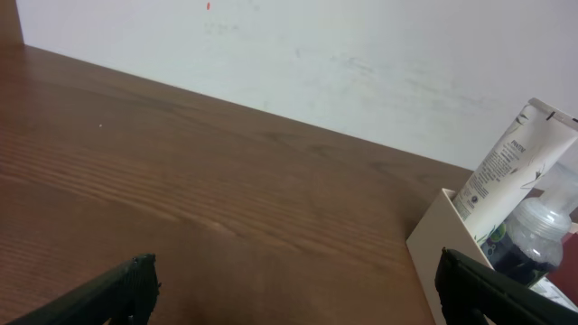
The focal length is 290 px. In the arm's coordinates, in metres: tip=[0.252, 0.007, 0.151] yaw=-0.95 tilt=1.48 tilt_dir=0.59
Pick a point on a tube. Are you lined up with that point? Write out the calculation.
Tube: at (540, 134)
Where the gripper would land if lowered vertically: below the picture
Gap right in the picture ≈ 0.234 m
Gap up in the picture ≈ 0.179 m
Picture right, in the arm's axes = (cos(yaw), sin(yaw)) = (cos(-0.95), sin(-0.95)) = (0.582, -0.813)
Picture up, in the arm's axes = (-sin(yaw), cos(yaw)) = (0.813, 0.582)
Move = gap right × picture right + gap up × picture up = 0.234 × (0.582, -0.813) + 0.179 × (0.813, 0.582) = (0.282, -0.086) m
New position = tip + move = (0.252, 0.007) + (0.282, -0.086) = (0.534, -0.079) m
Length of the move = √(0.282² + (-0.086)²) = 0.295 m
Lined up (within 0.02 m)? 0.295 ≥ 0.02, so no
